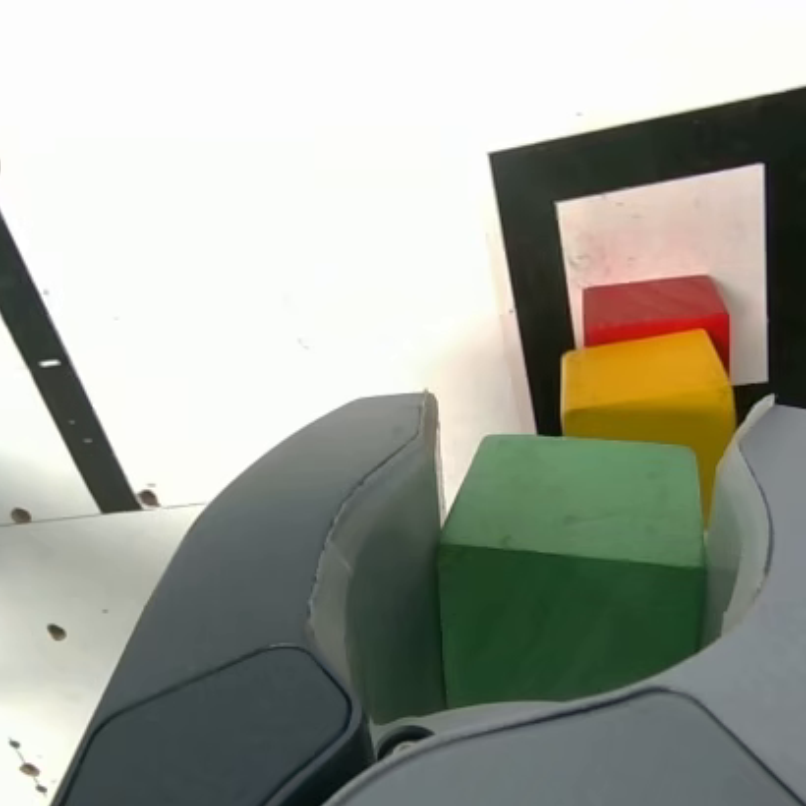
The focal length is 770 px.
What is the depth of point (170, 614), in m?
0.081
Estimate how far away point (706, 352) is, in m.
0.197
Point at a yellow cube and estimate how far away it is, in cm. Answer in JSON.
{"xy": [661, 388], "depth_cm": 18.7}
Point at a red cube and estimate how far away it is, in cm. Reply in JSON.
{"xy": [665, 305], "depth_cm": 22.5}
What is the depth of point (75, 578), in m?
0.350
